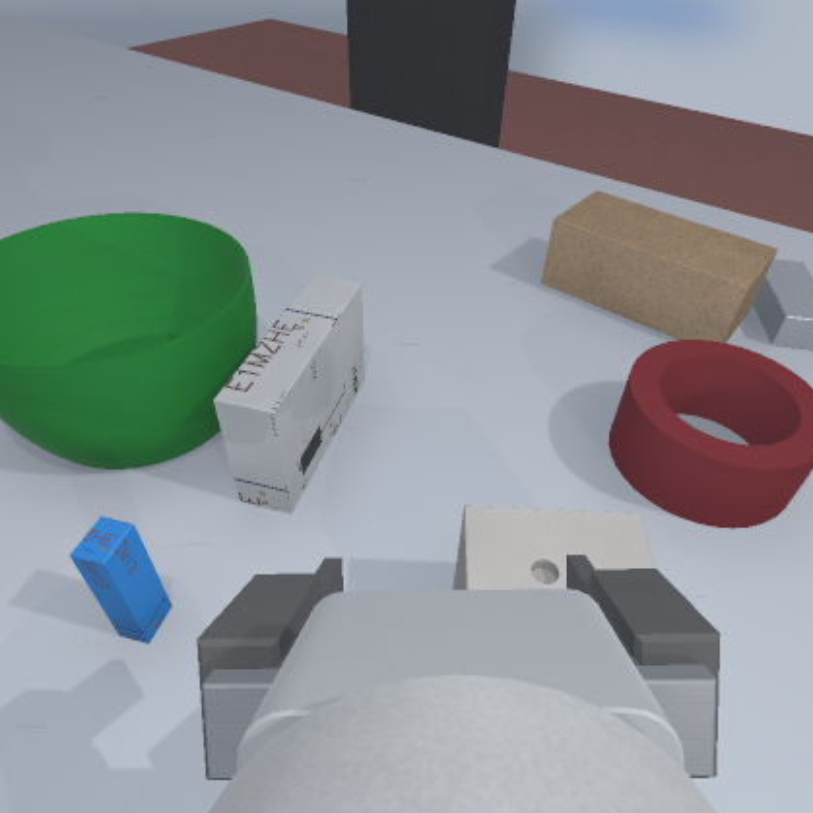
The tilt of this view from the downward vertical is 48 deg.
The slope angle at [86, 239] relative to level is 89 deg.
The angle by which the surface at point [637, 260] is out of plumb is 1 deg.
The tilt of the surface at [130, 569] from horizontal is 90 deg.
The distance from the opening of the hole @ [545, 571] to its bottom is 0.6 cm.
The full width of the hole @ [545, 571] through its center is 1.1 cm.
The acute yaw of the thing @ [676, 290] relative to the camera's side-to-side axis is 39 deg.
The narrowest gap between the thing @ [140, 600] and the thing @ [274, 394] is 6.5 cm.
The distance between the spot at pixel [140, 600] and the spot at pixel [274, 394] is 10.4 cm.
